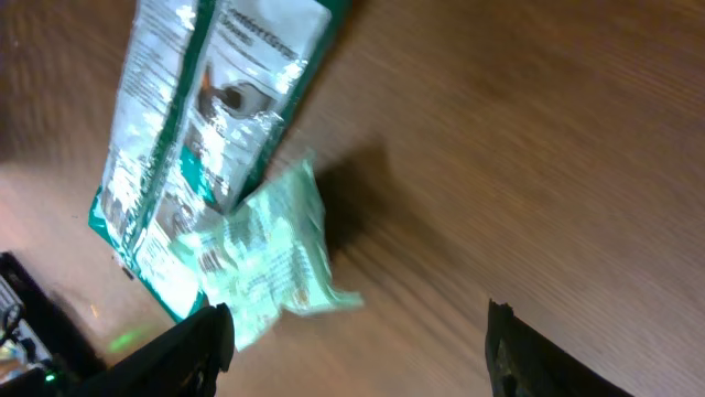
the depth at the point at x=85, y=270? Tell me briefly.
Maybe 365 mm.
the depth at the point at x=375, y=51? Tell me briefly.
Maybe 170 mm.
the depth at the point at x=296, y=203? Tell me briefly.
Maybe 173 mm.
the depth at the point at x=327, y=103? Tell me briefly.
Maybe 189 mm.
